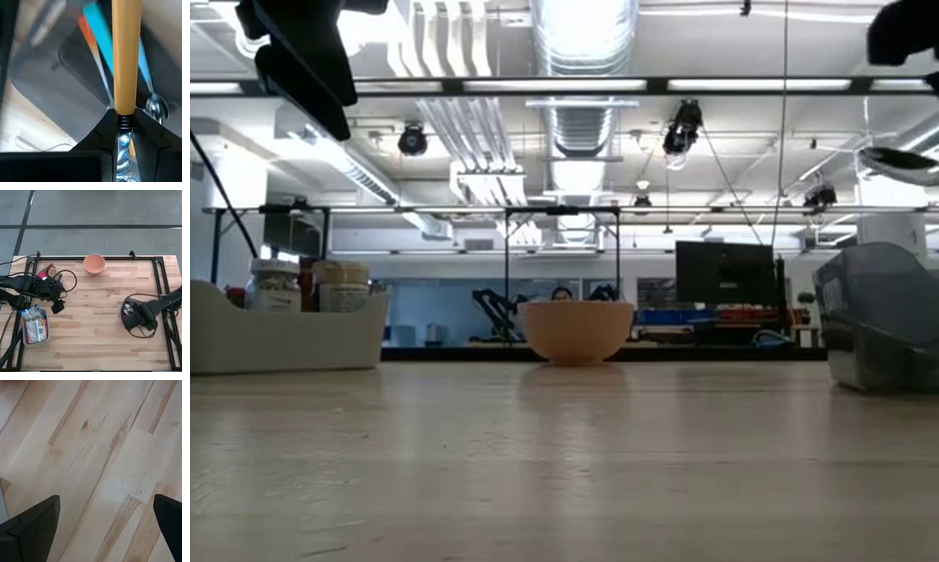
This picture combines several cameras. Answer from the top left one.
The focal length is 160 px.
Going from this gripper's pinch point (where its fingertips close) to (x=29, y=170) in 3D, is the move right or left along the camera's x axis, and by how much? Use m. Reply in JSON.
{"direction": "left", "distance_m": 0.037}

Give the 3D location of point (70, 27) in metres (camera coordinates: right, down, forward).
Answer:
(-0.026, -0.083, 0.219)

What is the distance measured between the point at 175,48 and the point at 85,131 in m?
0.203

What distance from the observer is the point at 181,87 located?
0.668 ft

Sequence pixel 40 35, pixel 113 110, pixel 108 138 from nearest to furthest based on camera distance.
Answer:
pixel 108 138 < pixel 113 110 < pixel 40 35

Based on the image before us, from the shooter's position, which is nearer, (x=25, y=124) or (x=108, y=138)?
(x=108, y=138)

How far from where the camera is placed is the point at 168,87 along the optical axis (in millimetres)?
210

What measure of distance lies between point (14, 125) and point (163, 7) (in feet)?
1.130

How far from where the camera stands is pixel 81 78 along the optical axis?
251mm

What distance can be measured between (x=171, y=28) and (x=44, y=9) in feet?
0.530

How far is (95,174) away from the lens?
35 mm

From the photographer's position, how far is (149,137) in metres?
0.065

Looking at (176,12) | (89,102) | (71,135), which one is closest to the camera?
(176,12)

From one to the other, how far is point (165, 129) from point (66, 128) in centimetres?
26.2

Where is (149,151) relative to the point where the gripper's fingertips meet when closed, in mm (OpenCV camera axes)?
(0, 7, -41)

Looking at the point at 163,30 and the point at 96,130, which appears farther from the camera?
the point at 163,30

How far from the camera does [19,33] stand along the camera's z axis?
0.252 m

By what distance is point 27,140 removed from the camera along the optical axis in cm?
37.2

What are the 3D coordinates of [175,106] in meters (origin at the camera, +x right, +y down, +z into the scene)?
(0.119, 0.021, 0.219)

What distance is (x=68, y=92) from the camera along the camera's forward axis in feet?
0.894

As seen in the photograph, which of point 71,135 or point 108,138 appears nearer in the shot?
point 108,138

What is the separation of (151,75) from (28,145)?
12.18 inches

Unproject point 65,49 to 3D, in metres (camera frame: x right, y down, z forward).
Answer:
(-0.035, -0.058, 0.237)

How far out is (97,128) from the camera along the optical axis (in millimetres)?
77

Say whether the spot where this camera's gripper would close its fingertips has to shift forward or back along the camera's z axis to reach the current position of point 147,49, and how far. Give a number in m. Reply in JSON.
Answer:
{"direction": "forward", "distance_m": 0.090}

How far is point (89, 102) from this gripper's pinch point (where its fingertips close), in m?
0.163
